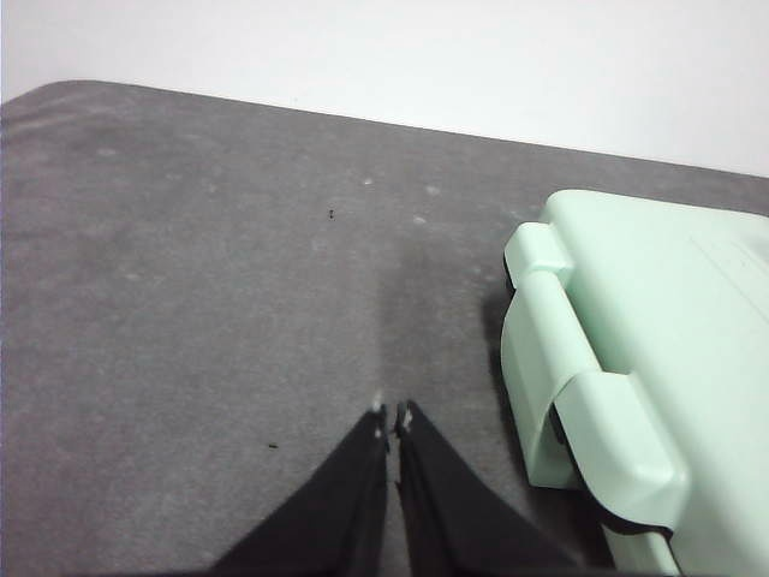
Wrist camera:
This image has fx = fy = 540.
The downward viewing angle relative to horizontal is 33°.
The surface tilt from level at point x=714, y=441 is 16°.
